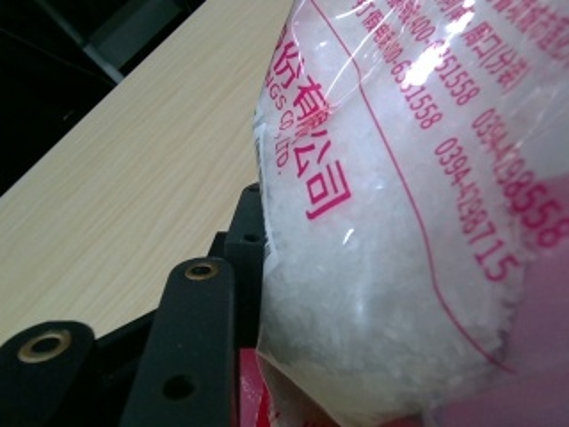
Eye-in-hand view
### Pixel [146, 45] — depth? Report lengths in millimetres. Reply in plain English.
The camera sees pixel [146, 45] at a depth of 1496 mm.

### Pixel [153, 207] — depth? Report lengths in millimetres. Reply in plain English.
The camera sees pixel [153, 207] at a depth of 284 mm.

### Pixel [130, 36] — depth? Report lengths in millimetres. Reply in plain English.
The camera sees pixel [130, 36] at a depth of 1458 mm.

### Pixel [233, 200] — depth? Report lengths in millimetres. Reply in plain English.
The camera sees pixel [233, 200] at a depth of 249 mm.

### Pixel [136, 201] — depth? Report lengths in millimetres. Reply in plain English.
The camera sees pixel [136, 201] at a depth of 298 mm.

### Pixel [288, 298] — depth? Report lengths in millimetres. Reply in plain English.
The camera sees pixel [288, 298] at a depth of 76 mm.

